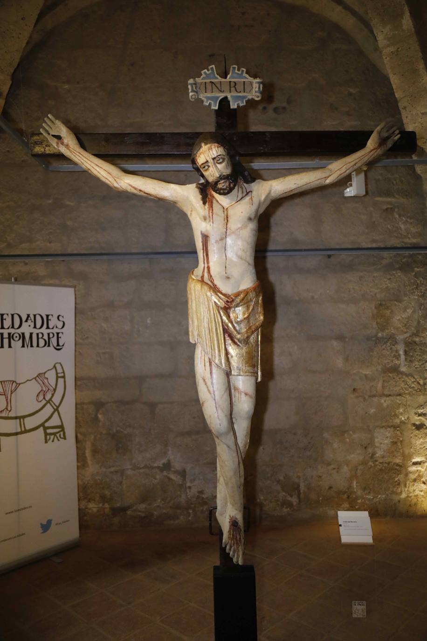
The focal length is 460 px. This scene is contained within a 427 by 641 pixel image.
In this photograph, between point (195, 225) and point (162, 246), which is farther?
point (162, 246)

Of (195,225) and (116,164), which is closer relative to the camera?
(195,225)

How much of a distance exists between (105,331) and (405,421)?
229cm

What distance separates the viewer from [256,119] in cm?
335

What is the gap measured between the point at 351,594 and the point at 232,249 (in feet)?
6.27

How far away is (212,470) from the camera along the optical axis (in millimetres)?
3307

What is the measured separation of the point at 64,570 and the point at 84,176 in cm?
260

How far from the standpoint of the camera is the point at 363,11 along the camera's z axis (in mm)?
3203

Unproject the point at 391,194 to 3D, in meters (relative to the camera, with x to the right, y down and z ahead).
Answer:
(1.32, -0.94, 3.40)

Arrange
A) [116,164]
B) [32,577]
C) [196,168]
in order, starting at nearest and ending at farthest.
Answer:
[196,168] → [32,577] → [116,164]

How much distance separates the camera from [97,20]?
131 inches

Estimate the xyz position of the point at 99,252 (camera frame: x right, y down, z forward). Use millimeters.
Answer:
(-818, -488, 3271)

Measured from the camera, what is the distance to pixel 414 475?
337 centimetres

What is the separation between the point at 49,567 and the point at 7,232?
2.24 meters

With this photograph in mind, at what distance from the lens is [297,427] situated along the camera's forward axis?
11.0ft

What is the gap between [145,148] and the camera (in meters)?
2.42

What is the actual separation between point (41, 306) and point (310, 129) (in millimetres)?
2297

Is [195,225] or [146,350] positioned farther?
[146,350]

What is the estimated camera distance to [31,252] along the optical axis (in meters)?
3.27

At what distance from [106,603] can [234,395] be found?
1.38 metres

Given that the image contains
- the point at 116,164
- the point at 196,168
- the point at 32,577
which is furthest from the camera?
the point at 116,164

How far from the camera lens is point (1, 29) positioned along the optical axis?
291 cm

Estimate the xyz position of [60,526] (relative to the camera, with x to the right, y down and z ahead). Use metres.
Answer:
(-1.00, 1.36, 3.01)
